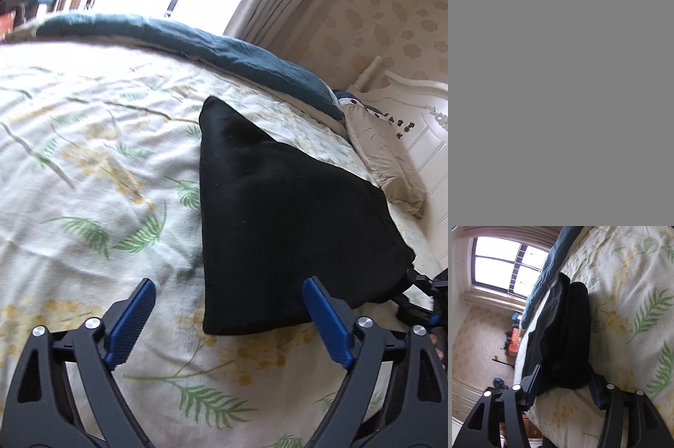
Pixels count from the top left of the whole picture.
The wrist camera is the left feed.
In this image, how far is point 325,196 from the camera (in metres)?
0.192

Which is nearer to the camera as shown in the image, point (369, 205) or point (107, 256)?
point (107, 256)

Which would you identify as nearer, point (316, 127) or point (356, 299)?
point (356, 299)

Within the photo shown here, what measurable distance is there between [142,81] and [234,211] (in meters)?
0.330

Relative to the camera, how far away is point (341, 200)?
202 mm

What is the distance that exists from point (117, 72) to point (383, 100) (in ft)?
4.368

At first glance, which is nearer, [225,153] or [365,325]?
[365,325]

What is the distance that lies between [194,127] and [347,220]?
0.217m

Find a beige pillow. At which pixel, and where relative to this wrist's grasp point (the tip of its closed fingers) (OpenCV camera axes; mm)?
(385,165), offset (513, -221, 386)

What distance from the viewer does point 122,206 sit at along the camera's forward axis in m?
0.147

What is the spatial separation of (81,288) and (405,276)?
1.027 ft

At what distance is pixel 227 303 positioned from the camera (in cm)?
9.8

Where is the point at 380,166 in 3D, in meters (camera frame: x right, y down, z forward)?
(0.501, -0.187, 0.531)

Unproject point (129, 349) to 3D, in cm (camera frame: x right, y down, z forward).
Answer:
(-4.0, 5.2, 7.1)

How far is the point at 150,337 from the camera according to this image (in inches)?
4.20

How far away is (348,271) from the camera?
0.489 ft

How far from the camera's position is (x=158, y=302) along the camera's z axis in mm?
122

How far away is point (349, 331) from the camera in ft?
0.210

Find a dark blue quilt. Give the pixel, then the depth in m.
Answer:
(230, 59), 0.515 m

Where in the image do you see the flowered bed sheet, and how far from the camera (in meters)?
(58, 193), 0.125 meters
